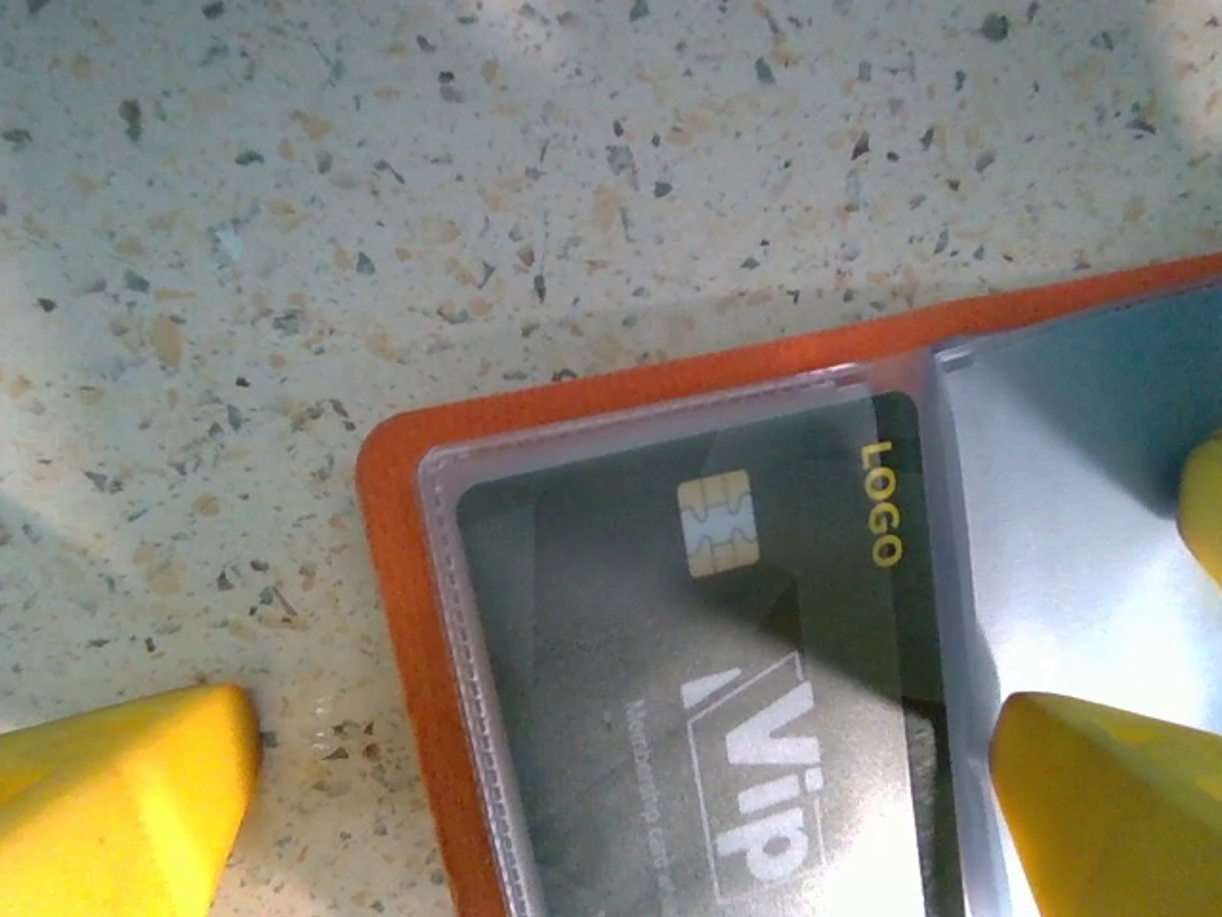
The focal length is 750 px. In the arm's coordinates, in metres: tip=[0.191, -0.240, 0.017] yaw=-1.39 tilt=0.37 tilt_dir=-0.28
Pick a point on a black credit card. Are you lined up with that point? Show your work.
Black credit card: at (694, 602)
Where the gripper would land: (621, 730)
Error right in the picture ≈ 0.008 m
Error up in the picture ≈ 0.018 m
Picture right, in the arm's axes = (cos(yaw), sin(yaw)) = (cos(-1.39), sin(-1.39)) = (0.180, -0.984)
Picture up, in the arm's axes = (-sin(yaw), cos(yaw)) = (0.984, 0.180)
Move = error right × picture right + error up × picture up = 0.008 × (0.180, -0.984) + 0.018 × (0.984, 0.180) = (0.019, -0.005) m
Target = tip + move = (0.191, -0.240) + (0.019, -0.005) = (0.210, -0.245) m
Distance to move = √(0.019² + (-0.005)²) = 0.01965 m
Lined up (within 0.02 m)? 0.01965 < 0.02, so yes
